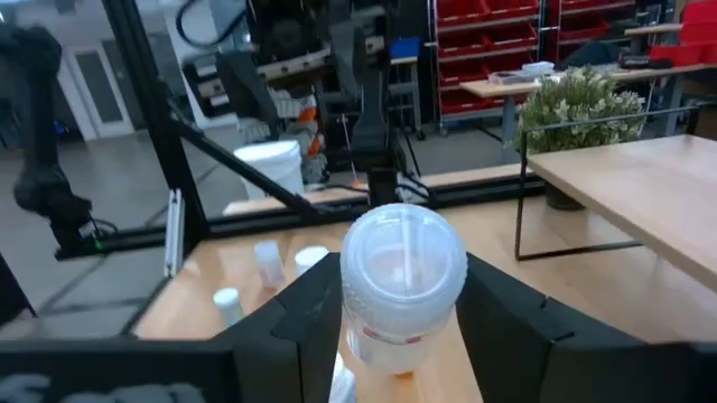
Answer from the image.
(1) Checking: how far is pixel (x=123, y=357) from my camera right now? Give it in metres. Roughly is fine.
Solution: 0.04 m.
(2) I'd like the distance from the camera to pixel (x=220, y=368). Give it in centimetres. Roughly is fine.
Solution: 4 cm.
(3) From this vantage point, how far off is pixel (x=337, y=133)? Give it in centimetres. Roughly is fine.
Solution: 407 cm.
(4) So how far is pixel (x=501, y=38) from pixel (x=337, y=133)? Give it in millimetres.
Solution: 2054 mm.
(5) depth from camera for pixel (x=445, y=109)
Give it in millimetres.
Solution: 4403 mm.
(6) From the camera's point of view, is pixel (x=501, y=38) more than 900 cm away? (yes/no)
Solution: No.
